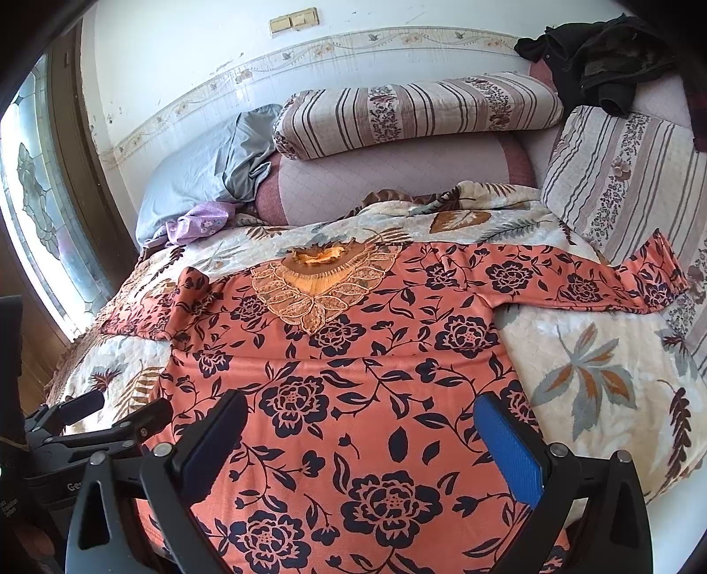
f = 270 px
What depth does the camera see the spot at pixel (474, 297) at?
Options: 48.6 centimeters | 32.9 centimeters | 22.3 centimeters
32.9 centimeters
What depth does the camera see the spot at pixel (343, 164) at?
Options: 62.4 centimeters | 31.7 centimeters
62.4 centimeters
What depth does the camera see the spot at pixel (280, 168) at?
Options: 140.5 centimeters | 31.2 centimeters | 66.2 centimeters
66.2 centimeters
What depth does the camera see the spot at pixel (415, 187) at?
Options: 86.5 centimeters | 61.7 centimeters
61.7 centimeters
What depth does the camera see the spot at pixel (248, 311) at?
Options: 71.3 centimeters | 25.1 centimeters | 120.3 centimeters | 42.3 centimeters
42.3 centimeters
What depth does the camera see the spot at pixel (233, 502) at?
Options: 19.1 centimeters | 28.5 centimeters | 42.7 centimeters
19.1 centimeters
